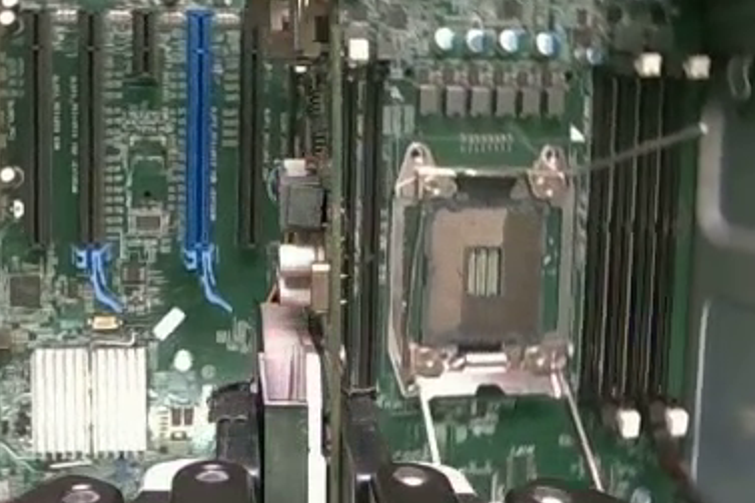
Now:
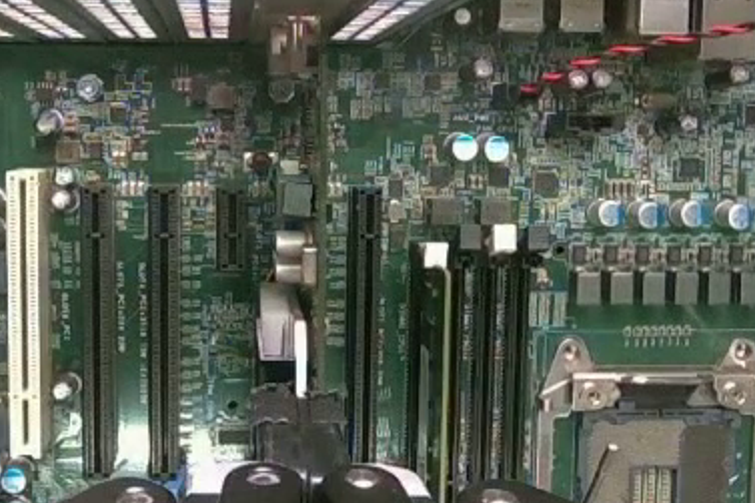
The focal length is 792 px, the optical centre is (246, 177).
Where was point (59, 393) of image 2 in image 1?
[5, 176]
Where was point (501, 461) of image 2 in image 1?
[362, 242]
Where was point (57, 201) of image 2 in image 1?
[4, 19]
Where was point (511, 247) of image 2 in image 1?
[364, 57]
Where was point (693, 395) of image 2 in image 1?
[514, 188]
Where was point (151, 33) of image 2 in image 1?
out of view
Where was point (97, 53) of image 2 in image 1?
out of view
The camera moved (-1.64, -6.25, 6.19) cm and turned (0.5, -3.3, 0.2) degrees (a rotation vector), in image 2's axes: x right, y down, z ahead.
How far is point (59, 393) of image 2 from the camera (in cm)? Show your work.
Same point in image 1: (5, 176)
Lens distortion: small
Without the rotation = (5, 176) rotated by (-0.5, 3.3, -0.2) degrees = (54, 184)
Shift in y = 184 - 393 = -209 px
Pixels from centre = 184 - 177 = 7 px
Depth = (focal length × move down - pixels from centre × move ahead) / shift = (792 × (-6.25) - 7 × 6.19) / (-209) = (-4950 - 43.33) / (-209) = -4993.33 / (-209) = 23.9 cm
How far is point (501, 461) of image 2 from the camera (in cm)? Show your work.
Same point in image 1: (362, 242)
Lens distortion: small
Without the rotation = (362, 242) rotated by (-0.5, 3.3, -0.2) degrees = (409, 249)
Shift in y = 249 - 461 = -212 px
Pixels from centre = 249 - 177 = 72 px
Depth = (focal length × move down - pixels from centre × move ahead) / shift = (792 × (-6.25) - 72 × 6.19) / (-212) = (-4950 - 445.68) / (-212) = -5395.68 / (-212) = 25.5 cm
